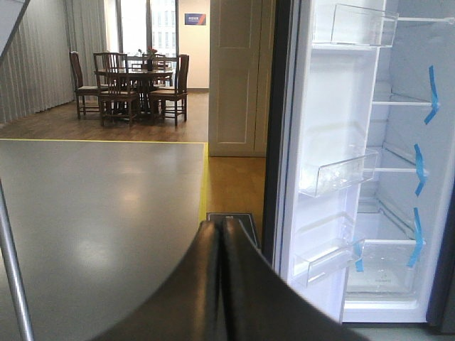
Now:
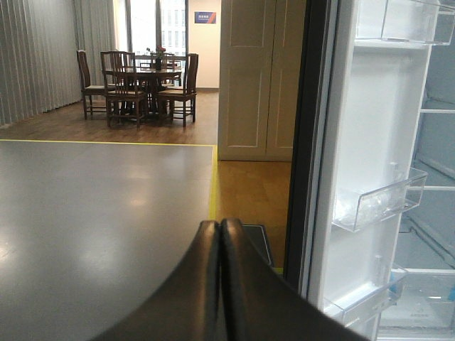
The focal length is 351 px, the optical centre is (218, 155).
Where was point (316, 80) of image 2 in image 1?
[284, 76]
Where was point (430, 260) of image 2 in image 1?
[394, 235]
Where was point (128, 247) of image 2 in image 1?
[125, 234]
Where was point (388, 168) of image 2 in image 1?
[348, 149]
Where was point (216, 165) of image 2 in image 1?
[207, 160]
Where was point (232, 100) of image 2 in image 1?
[221, 99]
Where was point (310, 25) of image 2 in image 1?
[278, 33]
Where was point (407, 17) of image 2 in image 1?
[357, 25]
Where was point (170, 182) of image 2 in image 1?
[163, 177]
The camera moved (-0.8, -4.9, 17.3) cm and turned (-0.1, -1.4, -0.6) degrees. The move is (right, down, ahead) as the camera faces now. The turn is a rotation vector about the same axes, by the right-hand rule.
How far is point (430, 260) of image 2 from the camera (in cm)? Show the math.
Same point in image 1: (394, 235)
Lens distortion: small
Corrected for the turn = (394, 235) rotated by (0.1, 1.4, 0.6) degrees = (404, 237)
Disparity in x = 404 − 430 = -26 px
Pixels from centre = 404 − 218 = 186 px
Depth = (focal length × move right − pixels from centre × move ahead) ÷ disparity = (351 × (-0.8) − 186 × 17.3) ÷ (-26) = (-280.8 − 3217.8) ÷ (-26) = -3498.6 ÷ (-26) = 134.6 cm
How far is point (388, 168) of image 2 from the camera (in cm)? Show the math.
Same point in image 1: (348, 149)
Lens distortion: small
Corrected for the turn = (348, 149) rotated by (0.1, 1.4, 0.6) degrees = (358, 150)
Disparity in x = 358 − 388 = -30 px
Pixels from centre = 358 − 218 = 140 px
Depth = (focal length × move right − pixels from centre × move ahead) ÷ disparity = (351 × (-0.8) − 140 × 17.3) ÷ (-30) = (-280.8 − 2422) ÷ (-30) = -2702.8 ÷ (-30) = 90.1 cm
